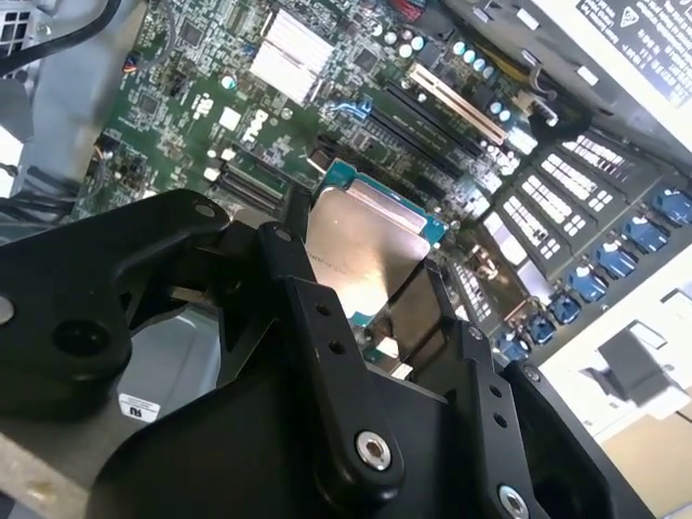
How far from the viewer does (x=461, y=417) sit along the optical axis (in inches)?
3.35

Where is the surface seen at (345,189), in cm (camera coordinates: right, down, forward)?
(0.0, -2.1, 13.3)

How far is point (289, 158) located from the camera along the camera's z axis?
1.082 ft

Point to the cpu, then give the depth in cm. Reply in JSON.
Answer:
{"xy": [361, 245], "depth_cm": 14.8}

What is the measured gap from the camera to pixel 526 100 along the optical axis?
0.296 metres

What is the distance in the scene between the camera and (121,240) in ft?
0.272

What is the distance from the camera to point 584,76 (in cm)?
19.0

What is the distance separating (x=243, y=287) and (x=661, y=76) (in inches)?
6.97

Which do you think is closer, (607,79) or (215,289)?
(215,289)

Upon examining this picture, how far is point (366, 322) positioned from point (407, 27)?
0.715ft

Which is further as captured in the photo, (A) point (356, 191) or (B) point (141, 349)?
(B) point (141, 349)

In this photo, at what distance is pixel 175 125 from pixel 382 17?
0.166 metres

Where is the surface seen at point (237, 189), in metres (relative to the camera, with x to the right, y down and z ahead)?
(-0.086, -0.055, 0.339)

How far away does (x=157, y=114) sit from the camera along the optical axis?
12.23 inches

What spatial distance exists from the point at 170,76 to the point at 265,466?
0.305 metres

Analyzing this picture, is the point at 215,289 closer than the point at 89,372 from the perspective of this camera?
No

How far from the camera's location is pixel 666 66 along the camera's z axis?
0.162 meters

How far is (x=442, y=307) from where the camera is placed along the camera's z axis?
0.429ft
